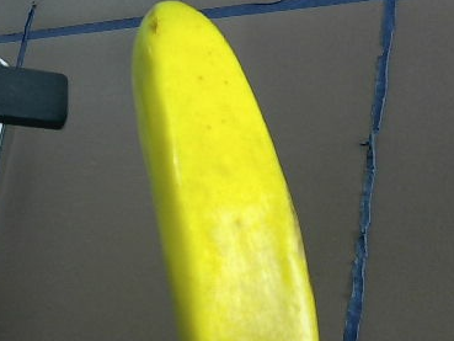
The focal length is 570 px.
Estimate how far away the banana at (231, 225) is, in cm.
14.4
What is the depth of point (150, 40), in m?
0.159
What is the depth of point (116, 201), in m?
0.501
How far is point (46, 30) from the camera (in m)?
0.616
